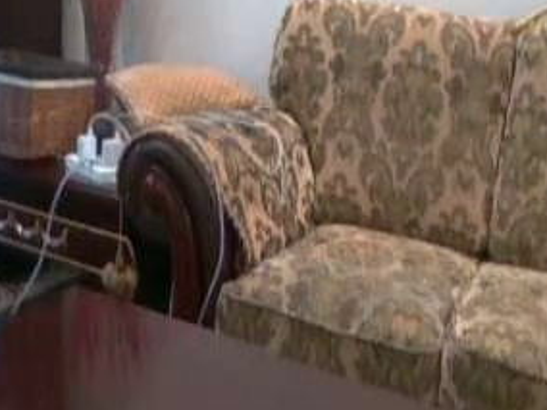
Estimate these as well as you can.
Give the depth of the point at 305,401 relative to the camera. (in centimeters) Roughly 89.4 centimeters
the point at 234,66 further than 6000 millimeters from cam No
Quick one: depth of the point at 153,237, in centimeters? Roughly 162.2 centimeters
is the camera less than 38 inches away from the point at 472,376 No
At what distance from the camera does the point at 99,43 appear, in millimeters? Roughly 2493 millimeters
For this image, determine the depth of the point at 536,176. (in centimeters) Roughly 174.4 centimeters
